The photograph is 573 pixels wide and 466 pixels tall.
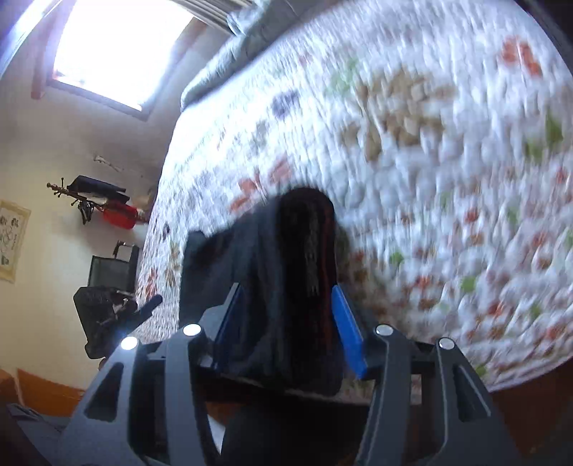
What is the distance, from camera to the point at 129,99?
1602mm

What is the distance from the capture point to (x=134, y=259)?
193.3 centimetres

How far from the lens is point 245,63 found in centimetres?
72.6

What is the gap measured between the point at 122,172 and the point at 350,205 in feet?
11.085

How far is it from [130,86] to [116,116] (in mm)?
467

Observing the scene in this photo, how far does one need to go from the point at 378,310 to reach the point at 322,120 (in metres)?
0.205

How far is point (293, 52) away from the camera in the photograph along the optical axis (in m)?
0.356

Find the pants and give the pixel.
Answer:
(287, 272)

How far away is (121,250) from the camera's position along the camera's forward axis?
1.961m

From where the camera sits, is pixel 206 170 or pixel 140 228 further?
pixel 140 228

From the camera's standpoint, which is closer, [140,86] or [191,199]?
[191,199]

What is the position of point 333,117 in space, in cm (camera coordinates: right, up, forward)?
(4.9, 13.3, 21.5)

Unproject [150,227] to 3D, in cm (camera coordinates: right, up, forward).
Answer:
(-74.2, 6.3, 101.8)

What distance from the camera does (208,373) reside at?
0.194ft

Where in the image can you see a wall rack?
(94,205)

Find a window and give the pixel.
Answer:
(118, 46)

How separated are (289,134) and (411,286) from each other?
9.18 inches

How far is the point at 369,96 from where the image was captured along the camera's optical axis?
7.16 inches

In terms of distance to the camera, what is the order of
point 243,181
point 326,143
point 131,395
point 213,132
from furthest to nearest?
point 213,132 > point 243,181 > point 326,143 > point 131,395

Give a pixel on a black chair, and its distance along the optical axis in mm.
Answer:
(111, 272), 1908 mm

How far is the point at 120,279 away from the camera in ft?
6.334
